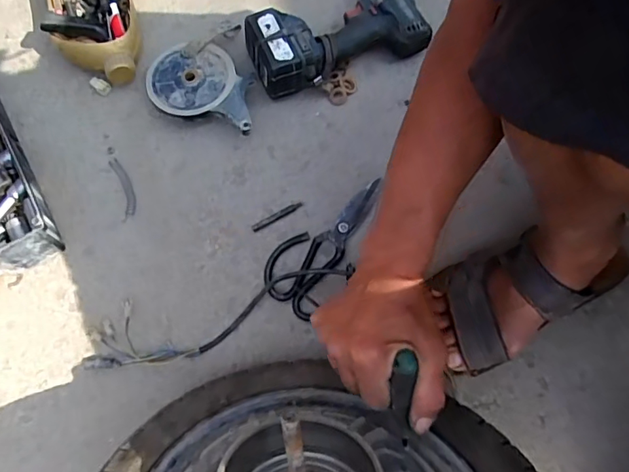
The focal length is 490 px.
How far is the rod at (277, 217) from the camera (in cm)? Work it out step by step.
Opposite edges: (252, 230), (302, 202)
Actual span ~ 7.2 cm
Span in the image = sqrt((302 - 252)**2 + (230 - 202)**2) = 57 px
Distance = focal length * actual span / span in the image = 490 * 7.2 / 57 = 61.9 cm
